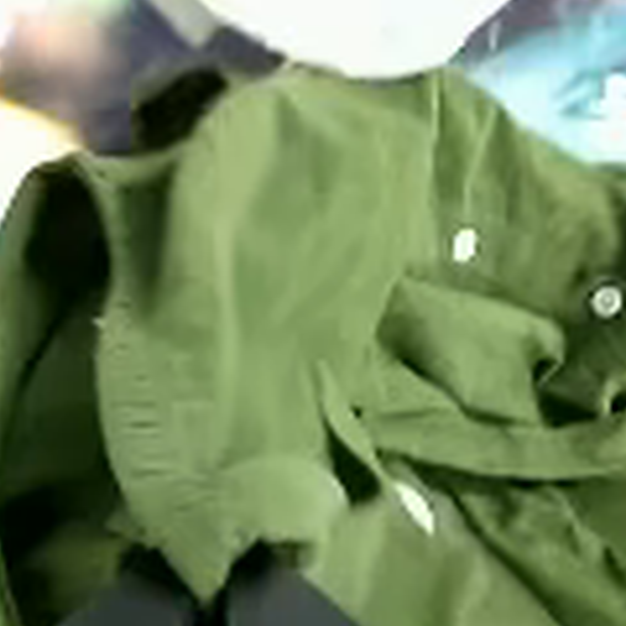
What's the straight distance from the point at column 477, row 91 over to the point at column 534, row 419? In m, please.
approx. 0.145 m
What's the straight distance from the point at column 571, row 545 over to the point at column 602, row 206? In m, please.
approx. 0.151 m
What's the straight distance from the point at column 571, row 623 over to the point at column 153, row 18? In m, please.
approx. 0.303 m
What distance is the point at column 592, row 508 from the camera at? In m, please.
approx. 0.559 m
